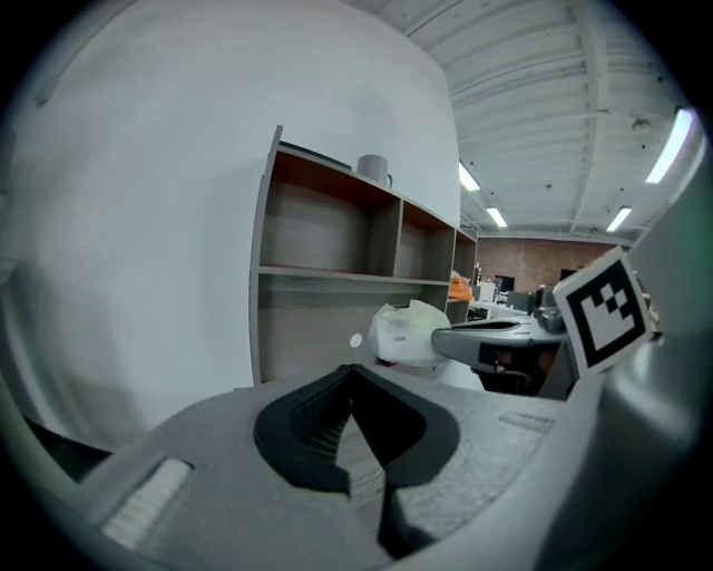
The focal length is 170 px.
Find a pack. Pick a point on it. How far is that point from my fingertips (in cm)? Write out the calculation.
Where the fingertips would meet: at (367, 361), depth ≈ 11.0 cm
Pack: at (403, 332), depth ≈ 18.1 cm
Ahead = object depth - fingertip depth = 18.1 - 11.0 = 7.1 cm
Right of the fingertips ≈ 4.6 cm
Down from the fingertips ≈ 0.1 cm
Distance = √(ahead² + right² + down²) = √(7.1² + 4.6² + 0.1²) = 8.5 cm
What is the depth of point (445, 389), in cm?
7.0
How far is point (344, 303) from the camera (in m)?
0.501
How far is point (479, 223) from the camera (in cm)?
371.2
